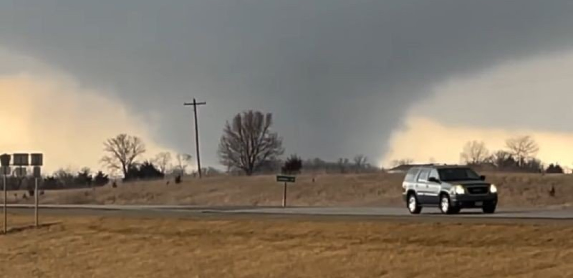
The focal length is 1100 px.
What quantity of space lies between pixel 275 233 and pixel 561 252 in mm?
10558

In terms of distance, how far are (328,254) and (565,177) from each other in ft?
144

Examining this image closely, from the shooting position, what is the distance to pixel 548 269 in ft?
73.8

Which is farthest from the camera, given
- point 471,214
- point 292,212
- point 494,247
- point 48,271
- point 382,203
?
point 382,203

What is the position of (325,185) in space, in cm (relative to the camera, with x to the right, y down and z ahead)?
(276, 325, 7731)

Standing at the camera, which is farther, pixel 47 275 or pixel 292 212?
pixel 292 212

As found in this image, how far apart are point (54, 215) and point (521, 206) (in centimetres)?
2116

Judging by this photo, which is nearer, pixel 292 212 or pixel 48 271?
pixel 48 271

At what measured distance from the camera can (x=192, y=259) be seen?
29.6 meters

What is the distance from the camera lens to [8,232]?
4119cm

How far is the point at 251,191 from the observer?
79.1 m

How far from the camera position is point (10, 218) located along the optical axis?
47.5 metres

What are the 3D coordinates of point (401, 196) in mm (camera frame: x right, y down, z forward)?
(6919, 3454, 66312)

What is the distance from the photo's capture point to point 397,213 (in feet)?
132

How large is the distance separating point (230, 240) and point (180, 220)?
689 cm

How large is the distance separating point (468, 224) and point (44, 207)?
119ft

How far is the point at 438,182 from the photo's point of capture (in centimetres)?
3734

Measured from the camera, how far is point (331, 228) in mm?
31906

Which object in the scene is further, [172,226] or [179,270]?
[172,226]

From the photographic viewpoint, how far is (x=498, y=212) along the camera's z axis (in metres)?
38.9

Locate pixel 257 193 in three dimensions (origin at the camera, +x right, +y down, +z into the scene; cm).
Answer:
(-205, 387, 7812)

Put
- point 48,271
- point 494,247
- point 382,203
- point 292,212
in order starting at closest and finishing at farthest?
point 494,247, point 48,271, point 292,212, point 382,203

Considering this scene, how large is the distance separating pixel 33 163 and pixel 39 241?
520 cm
